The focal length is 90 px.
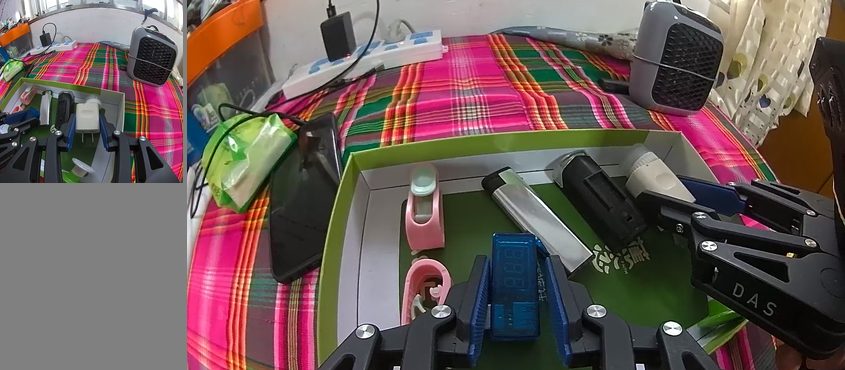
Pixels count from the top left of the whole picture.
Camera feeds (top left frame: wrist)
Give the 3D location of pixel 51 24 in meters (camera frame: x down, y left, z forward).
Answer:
(-0.385, 0.218, 0.347)

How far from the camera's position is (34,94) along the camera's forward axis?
17.0 centimetres

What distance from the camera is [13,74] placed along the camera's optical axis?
0.213m

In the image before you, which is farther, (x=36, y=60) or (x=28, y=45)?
(x=28, y=45)

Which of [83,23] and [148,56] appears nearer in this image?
[148,56]

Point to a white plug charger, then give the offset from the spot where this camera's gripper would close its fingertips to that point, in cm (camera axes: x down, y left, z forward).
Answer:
[87, 118], offset (-0.6, -0.1, -2.0)

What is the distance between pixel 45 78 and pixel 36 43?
1.548ft

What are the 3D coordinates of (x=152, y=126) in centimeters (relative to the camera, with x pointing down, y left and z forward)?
(6.2, -11.3, 12.0)

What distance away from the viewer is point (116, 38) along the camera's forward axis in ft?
1.156

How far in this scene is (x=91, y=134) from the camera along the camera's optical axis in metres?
0.119

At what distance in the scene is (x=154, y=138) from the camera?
0.345 ft

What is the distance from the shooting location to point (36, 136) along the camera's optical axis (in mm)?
111

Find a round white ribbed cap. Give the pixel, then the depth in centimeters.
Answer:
(93, 100), 13.0 centimeters

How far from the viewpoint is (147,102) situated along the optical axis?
15.5 cm

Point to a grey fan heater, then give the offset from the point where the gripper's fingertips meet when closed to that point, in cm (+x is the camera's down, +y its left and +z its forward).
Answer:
(152, 56), offset (-11.2, -12.9, 0.4)

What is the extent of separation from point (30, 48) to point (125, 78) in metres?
0.638

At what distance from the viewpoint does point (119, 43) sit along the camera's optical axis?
0.307m

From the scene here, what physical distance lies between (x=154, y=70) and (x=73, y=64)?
0.706 feet

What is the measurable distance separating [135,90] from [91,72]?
11.3 cm

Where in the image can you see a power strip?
[56, 46]

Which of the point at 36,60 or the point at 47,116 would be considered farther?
the point at 36,60
